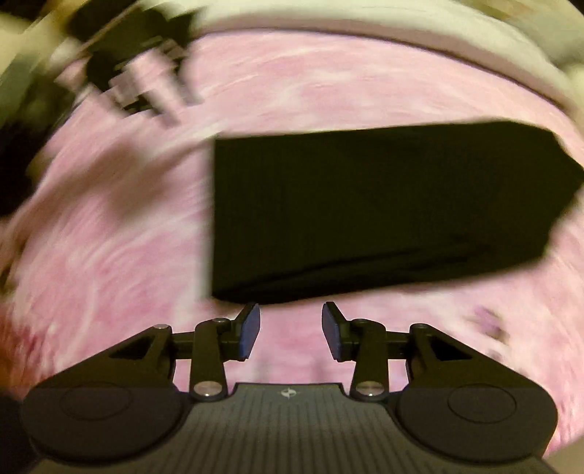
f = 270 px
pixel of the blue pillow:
Can't see any blue pillow.
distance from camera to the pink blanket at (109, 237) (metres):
0.265
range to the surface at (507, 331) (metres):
0.211
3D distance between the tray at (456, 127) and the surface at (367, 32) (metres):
Tray not found.
